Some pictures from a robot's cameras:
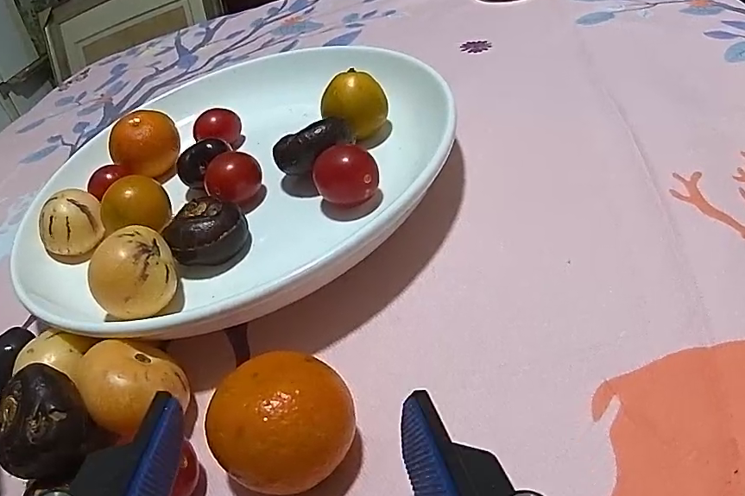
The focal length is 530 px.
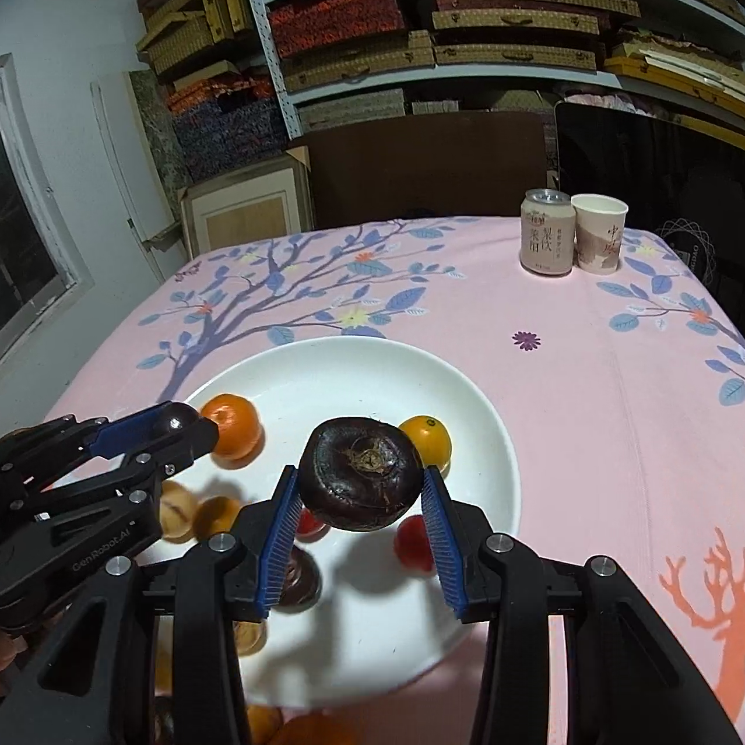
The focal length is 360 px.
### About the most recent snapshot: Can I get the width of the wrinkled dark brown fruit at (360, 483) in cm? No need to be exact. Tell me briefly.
Looks like 4 centimeters.

